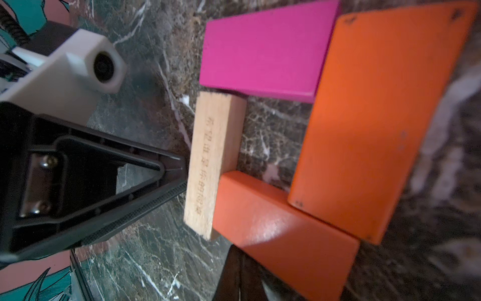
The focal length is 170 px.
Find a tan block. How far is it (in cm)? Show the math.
Location: (213, 162)
Opposite edges: (201, 236), (223, 93)
Span in pixels = √((223 - 201)² + (236 - 93)²) = 145 px
Real span ≈ 7.4 cm
Distance = focal length × real span / span in pixels = 170 × 7.4 / 145 = 8.7 cm
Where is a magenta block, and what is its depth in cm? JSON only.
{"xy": [262, 52], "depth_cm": 6.8}
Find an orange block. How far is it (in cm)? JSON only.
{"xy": [377, 117], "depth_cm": 4.8}
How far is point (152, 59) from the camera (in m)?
0.144
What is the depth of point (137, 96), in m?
0.164
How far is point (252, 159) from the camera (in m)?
0.091
